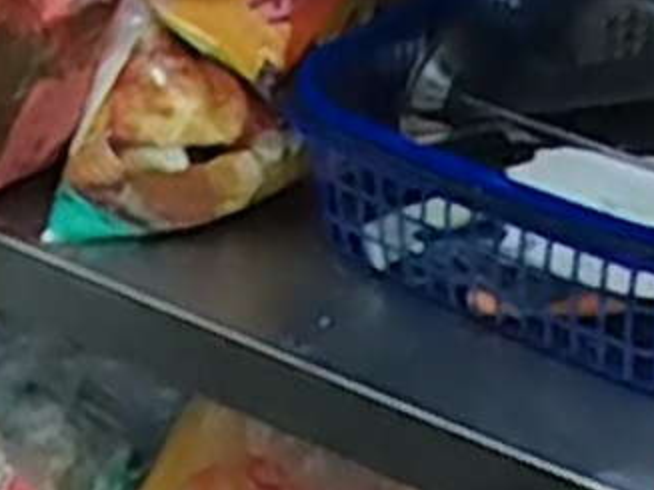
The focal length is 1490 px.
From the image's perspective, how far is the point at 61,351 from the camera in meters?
1.144

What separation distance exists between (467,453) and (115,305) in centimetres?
19.2

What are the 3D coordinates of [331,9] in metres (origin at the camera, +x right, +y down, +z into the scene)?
(0.002, -0.129, 0.810)

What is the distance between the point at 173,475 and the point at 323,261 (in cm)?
24.0

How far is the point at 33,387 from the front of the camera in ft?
3.789

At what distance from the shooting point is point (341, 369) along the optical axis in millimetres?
681

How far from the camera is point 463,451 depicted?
65.8cm

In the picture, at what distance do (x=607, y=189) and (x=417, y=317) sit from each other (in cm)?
13.2

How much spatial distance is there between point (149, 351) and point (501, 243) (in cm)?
18.4

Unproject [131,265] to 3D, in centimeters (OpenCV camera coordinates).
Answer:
(-9.6, 1.0, 73.8)

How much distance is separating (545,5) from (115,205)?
0.349 m

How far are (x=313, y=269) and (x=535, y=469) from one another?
6.58 inches

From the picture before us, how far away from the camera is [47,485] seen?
1060mm

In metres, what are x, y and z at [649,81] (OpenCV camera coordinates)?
(0.192, -0.097, 0.878)

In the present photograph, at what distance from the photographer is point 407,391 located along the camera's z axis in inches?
26.17

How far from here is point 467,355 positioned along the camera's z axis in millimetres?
692

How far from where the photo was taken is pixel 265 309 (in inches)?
28.46

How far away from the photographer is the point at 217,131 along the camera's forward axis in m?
0.736
